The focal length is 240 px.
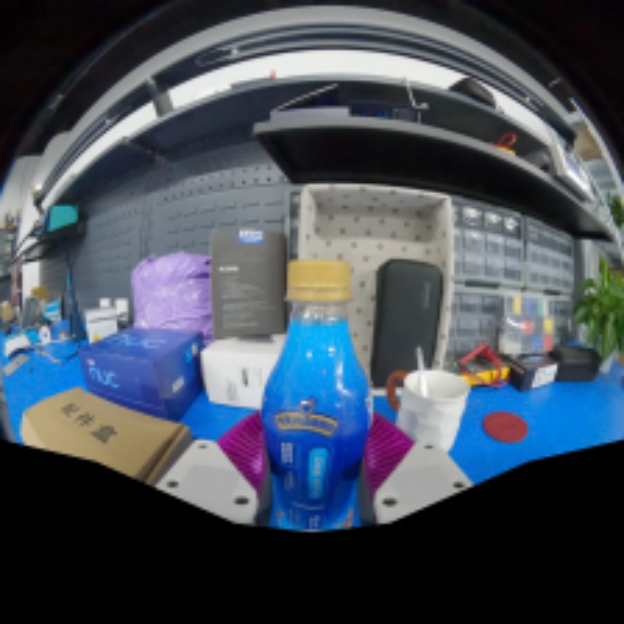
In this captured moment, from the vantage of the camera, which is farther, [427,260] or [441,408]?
[427,260]

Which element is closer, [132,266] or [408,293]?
[408,293]

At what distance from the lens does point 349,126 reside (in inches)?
11.21

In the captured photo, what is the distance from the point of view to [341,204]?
0.40 m

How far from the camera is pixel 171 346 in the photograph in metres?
0.31

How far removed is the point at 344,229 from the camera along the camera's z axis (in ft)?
1.41

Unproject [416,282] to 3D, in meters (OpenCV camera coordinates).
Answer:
(0.162, -0.044, 0.357)

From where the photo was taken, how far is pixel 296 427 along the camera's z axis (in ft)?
0.30

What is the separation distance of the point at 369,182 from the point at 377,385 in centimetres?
48.9

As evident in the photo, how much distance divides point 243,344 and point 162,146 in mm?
769

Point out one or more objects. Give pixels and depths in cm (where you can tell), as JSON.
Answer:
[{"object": "white cup", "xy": [433, 408], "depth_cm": 21.4}, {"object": "blue desk", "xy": [530, 419]}, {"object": "full blue bottle", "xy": [316, 405], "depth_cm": 9.0}]

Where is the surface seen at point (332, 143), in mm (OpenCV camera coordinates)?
(34, -298, 358)

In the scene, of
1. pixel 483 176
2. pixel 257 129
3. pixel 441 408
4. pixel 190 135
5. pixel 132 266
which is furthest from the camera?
pixel 132 266

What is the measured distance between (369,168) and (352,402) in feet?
1.78

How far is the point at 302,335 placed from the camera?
0.324 feet

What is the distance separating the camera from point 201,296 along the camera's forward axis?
43.4cm

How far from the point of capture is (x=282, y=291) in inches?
17.92

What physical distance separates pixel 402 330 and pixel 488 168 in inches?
14.67
